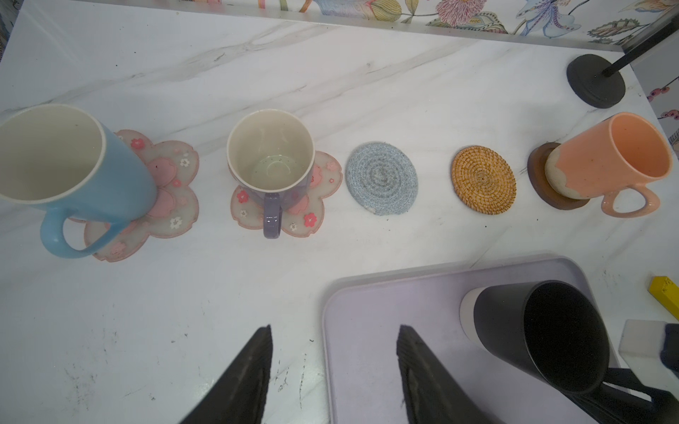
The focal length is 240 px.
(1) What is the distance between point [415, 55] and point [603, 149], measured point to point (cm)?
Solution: 30.0
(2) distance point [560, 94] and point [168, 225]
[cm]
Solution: 69.3
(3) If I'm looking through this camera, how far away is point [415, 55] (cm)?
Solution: 42.9
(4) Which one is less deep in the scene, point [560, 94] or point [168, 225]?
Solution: point [168, 225]
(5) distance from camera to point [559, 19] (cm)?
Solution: 49.1
